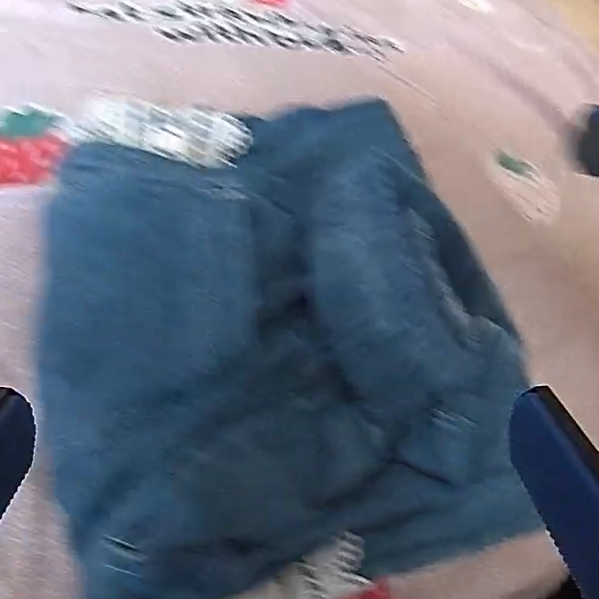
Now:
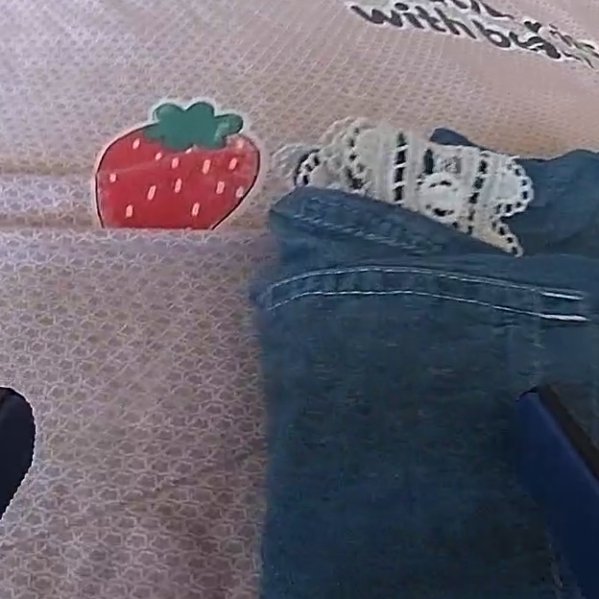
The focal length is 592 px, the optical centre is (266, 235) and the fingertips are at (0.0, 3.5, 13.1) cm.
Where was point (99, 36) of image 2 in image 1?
out of view
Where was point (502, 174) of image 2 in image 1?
[227, 127]
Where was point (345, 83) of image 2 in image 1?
[142, 86]
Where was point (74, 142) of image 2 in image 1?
out of view
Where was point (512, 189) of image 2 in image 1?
[235, 137]
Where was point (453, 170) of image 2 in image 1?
[177, 123]
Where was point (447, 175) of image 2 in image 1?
[170, 126]
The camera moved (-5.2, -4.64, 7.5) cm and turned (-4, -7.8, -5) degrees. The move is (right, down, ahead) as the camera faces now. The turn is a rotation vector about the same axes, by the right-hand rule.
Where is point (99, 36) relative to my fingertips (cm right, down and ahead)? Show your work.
Match in image 1: out of view, so can't triangulate
Depth ~ 23.7 cm
Right of the camera ~ -7.2 cm
Down from the camera ~ -8.5 cm
Offset = (right, down, depth) - fingertips = (-7.2, -8.5, 23.7) - (0.0, 3.5, 13.1) = (-7.2, -12.0, 10.6) cm
Is that point where the fingertips would close? no
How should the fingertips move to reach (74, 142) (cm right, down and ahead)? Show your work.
Match in image 1: out of view, so can't triangulate
Depth ~ 20.2 cm
Right of the camera ~ -6.9 cm
Down from the camera ~ -3.3 cm
Offset = (right, down, depth) - fingertips = (-6.9, -3.3, 20.2) - (0.0, 3.5, 13.1) = (-6.9, -6.8, 7.1) cm
Is that point where the fingertips would close? no
